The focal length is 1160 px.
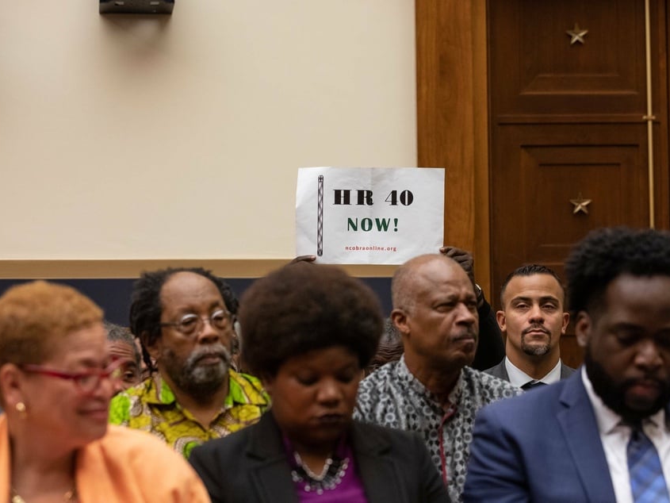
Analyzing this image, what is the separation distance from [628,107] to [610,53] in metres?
0.32

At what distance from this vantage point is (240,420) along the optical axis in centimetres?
398

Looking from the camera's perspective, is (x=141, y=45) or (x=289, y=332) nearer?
(x=289, y=332)

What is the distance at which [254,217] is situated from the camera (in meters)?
6.39

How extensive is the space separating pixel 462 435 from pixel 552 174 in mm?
3078

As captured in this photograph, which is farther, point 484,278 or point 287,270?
point 484,278

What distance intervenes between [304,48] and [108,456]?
3.99 meters

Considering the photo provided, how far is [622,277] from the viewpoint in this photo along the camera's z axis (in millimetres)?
3057

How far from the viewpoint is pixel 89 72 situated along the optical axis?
20.7 feet

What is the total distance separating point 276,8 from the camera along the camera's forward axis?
6426mm

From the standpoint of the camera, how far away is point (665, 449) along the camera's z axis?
306 centimetres

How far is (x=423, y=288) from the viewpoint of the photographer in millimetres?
4032

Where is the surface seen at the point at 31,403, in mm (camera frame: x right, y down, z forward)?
(-704, 352, 2690)

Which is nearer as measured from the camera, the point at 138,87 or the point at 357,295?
the point at 357,295

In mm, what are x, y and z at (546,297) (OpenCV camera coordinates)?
(927, 203, 5111)

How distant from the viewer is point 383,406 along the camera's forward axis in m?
3.88

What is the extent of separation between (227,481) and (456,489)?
40.8 inches

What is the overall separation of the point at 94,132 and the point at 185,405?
2.73 m

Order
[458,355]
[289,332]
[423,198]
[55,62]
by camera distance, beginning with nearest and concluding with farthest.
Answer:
[289,332]
[458,355]
[423,198]
[55,62]

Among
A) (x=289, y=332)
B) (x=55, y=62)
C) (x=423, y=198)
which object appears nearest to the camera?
(x=289, y=332)

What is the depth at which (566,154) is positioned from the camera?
6.67 metres

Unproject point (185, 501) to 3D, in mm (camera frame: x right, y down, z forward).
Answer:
(-351, 583, 2718)

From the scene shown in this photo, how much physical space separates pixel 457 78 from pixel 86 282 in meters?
2.30
